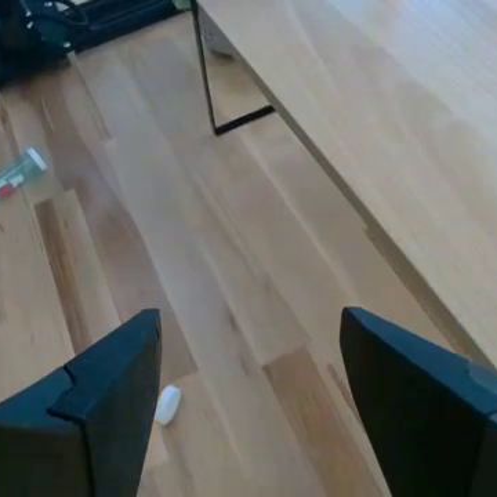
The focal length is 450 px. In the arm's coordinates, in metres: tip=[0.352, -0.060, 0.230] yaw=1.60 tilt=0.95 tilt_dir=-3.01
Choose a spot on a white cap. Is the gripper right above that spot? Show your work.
White cap: pixel (169, 401)
Spot straight below the gripper: (280, 464)
Gap right in the image ≈ -0.077 m
Gap up in the image ≈ 0.042 m
Image right, in the arm's axes = (cos(yaw), sin(yaw)) = (cos(1.60), sin(1.60)) = (-0.029, 1.000)
Image up, in the arm's axes = (-sin(yaw), cos(yaw)) = (-1.000, -0.029)
Move = gap right × image right + gap up × image up = -0.077 × (-0.029, 1.000) + 0.042 × (-1.000, -0.029) = (-0.040, -0.078) m
Goal = tip + move = (0.352, -0.060) + (-0.040, -0.078) = (0.312, -0.138) m
Distance to move = √((-0.040)² + (-0.078)²) = 0.088 m
Lined up (within 0.02 m)? 0.088 ≥ 0.02, so no
